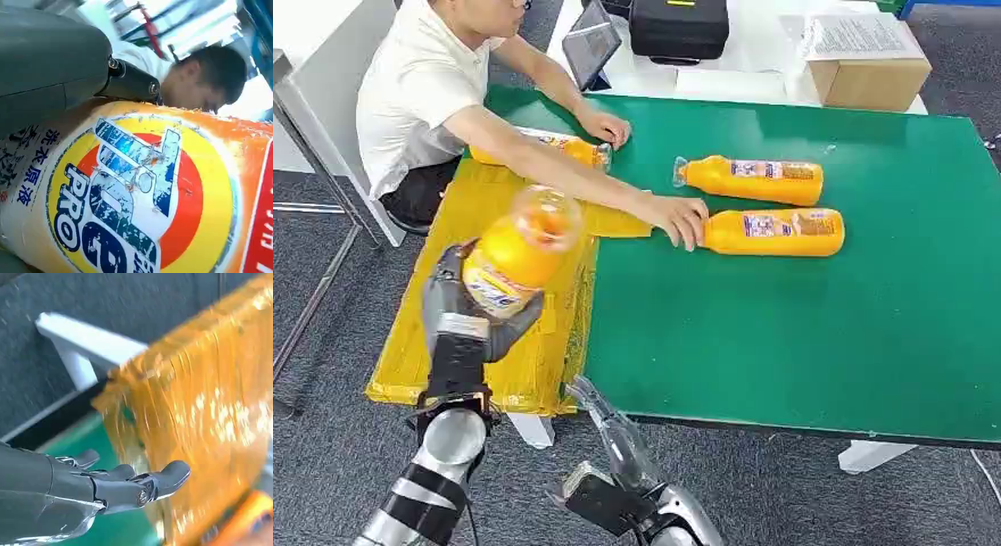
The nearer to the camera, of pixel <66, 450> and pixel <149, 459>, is pixel <66, 450>.
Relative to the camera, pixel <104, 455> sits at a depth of twenty-three centimetres.
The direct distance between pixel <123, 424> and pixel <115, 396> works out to three centimetres.
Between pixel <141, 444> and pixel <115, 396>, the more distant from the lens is pixel <141, 444>.
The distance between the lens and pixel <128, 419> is twenty-three centimetres.
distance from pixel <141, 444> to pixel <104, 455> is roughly four centimetres
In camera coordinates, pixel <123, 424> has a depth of twenty-three centimetres.
